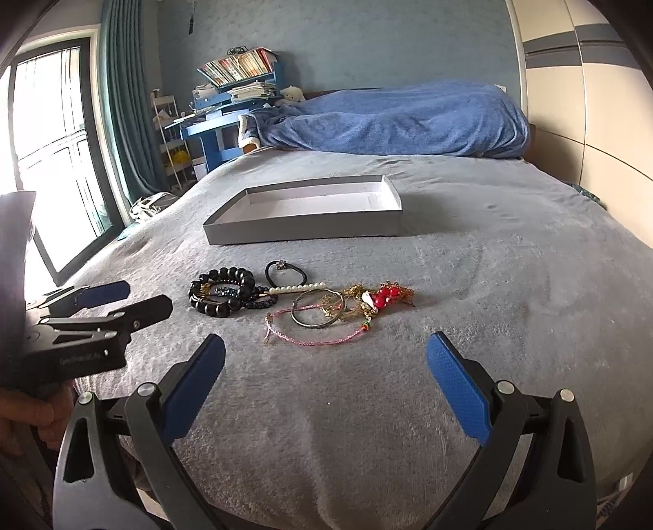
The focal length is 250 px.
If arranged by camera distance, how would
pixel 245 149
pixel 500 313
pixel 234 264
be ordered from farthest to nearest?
pixel 245 149 → pixel 234 264 → pixel 500 313

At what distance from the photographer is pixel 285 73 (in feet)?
4.918

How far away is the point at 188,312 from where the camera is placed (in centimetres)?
24.1

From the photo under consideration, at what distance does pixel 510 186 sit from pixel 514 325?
53.4 centimetres

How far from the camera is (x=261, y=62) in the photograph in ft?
4.378

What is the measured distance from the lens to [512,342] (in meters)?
0.156

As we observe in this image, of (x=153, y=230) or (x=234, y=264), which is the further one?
(x=153, y=230)

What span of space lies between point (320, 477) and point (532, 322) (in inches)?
8.42

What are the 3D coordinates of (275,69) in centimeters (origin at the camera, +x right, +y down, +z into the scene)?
(-34.6, -145.1, 138.9)

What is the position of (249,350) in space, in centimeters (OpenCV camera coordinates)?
(-6.0, 6.7, 19.1)

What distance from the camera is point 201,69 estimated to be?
4.394 feet

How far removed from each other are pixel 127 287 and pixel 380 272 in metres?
0.265

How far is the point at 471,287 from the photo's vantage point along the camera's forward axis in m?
0.223

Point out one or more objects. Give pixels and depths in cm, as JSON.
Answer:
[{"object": "blue desk", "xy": [209, 125], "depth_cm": 143.2}]

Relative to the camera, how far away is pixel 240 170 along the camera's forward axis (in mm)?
804

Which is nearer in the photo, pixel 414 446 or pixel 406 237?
pixel 414 446

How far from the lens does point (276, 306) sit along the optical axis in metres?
0.239

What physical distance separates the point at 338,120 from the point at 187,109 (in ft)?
5.408
